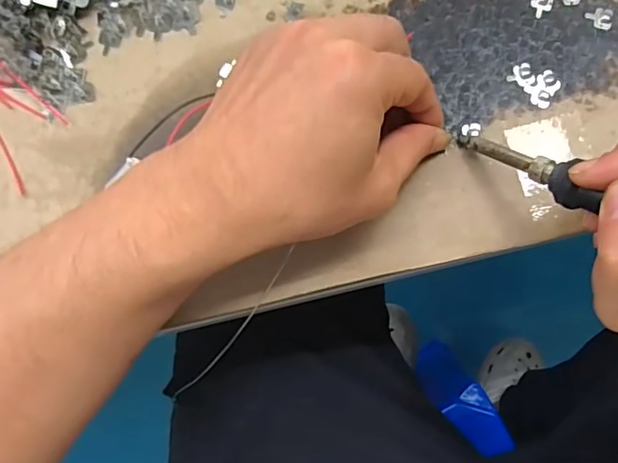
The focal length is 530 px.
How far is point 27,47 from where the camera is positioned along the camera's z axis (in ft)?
1.049

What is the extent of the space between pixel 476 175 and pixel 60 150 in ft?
0.724

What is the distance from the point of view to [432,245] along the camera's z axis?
27.3 centimetres

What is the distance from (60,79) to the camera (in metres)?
0.317

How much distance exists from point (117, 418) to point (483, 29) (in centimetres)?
104.7

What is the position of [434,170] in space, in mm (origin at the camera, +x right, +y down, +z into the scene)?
(71, -33, 283)

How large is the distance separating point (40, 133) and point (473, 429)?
44.9 centimetres

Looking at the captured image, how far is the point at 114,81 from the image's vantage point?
31.6cm

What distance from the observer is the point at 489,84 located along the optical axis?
0.293 meters

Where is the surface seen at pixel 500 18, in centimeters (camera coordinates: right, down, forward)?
(11.2, -12.1, 29.9)

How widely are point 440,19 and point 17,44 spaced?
22.6 cm

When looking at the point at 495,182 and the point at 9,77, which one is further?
the point at 9,77

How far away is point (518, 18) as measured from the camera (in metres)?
0.299

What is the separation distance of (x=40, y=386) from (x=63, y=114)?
152mm

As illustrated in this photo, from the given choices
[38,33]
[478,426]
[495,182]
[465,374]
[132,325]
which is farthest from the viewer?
[465,374]

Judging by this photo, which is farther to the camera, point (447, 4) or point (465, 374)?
point (465, 374)

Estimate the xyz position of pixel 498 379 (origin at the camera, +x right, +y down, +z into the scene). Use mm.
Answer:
(299, 231, 765)

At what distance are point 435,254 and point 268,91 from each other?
0.117 meters

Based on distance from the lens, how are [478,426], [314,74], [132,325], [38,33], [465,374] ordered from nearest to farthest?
[314,74]
[132,325]
[38,33]
[478,426]
[465,374]

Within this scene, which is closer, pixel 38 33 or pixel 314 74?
pixel 314 74

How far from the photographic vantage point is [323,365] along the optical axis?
367 millimetres

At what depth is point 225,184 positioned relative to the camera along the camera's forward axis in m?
0.216

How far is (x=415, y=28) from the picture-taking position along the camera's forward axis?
11.95 inches
